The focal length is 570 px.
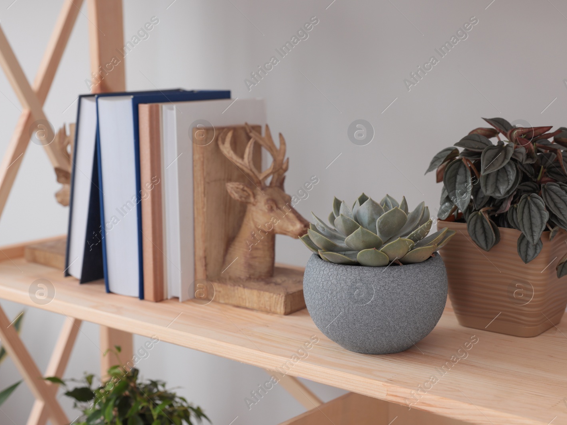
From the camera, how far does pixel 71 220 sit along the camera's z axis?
83cm

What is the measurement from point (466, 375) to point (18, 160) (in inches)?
28.9

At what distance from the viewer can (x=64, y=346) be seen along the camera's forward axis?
1.03 meters

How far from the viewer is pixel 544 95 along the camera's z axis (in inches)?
28.3

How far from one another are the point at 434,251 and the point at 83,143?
501 millimetres

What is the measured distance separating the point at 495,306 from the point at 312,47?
498mm

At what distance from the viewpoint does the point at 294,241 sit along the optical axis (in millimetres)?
991

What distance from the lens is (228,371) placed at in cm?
114

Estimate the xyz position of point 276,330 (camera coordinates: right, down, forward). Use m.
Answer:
(-0.01, 0.13, 0.64)

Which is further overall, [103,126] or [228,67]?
[228,67]

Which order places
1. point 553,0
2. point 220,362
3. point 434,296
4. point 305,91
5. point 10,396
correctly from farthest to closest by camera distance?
point 10,396 > point 220,362 > point 305,91 > point 553,0 > point 434,296

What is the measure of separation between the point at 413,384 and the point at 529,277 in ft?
0.58

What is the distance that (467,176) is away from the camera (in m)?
0.58

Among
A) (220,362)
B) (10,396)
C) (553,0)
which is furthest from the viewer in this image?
(10,396)

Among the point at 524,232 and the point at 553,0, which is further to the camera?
the point at 553,0

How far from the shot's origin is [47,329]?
1.48 metres

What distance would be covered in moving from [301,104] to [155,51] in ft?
1.17

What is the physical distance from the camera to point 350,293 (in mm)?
530

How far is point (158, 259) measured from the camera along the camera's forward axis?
735 millimetres

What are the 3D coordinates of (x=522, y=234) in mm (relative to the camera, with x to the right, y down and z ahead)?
(233, 21, 561)

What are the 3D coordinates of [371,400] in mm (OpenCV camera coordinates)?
(127, 272, 830)

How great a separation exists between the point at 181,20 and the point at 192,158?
0.46m
